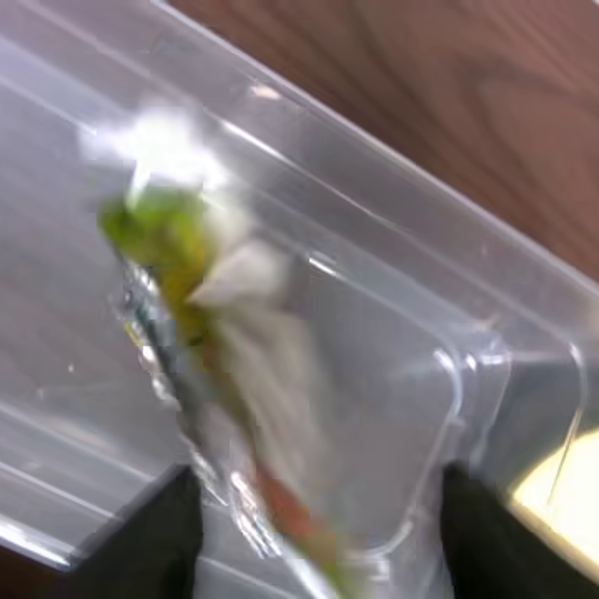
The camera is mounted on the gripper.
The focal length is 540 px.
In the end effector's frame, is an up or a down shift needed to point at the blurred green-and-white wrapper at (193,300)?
Down
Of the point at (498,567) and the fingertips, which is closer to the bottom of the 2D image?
The point at (498,567)
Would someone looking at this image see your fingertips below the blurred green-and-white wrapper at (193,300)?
Yes
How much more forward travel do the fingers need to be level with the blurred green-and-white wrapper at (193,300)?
Roughly 13.1 cm
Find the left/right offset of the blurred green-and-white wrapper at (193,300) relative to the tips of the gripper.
4.9 cm left
